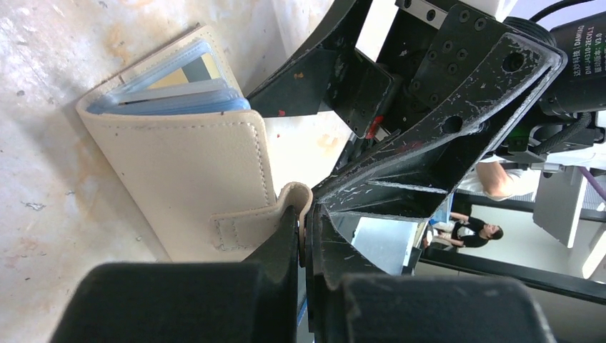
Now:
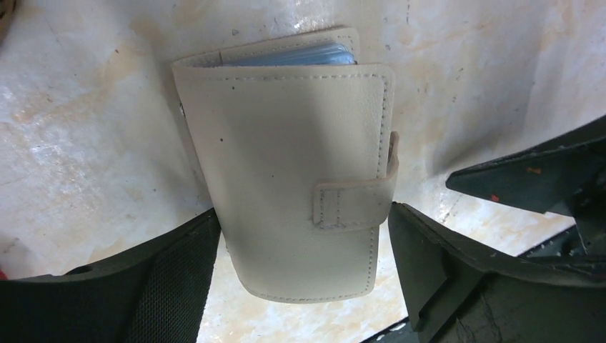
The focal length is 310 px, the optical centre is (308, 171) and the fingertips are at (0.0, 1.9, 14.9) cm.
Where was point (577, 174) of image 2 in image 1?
[323, 70]
